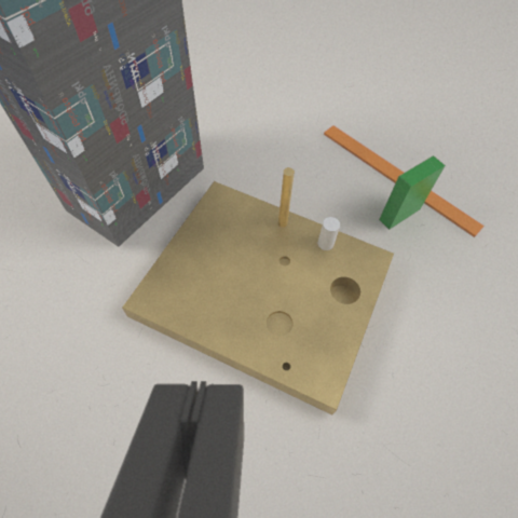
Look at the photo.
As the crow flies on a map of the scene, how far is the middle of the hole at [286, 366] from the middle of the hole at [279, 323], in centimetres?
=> 3
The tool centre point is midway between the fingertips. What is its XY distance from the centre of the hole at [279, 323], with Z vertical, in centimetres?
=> 10
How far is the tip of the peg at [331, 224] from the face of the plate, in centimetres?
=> 3
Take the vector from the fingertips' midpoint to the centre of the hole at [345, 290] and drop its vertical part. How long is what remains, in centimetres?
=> 15
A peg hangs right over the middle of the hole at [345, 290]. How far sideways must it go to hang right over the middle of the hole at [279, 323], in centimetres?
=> 6
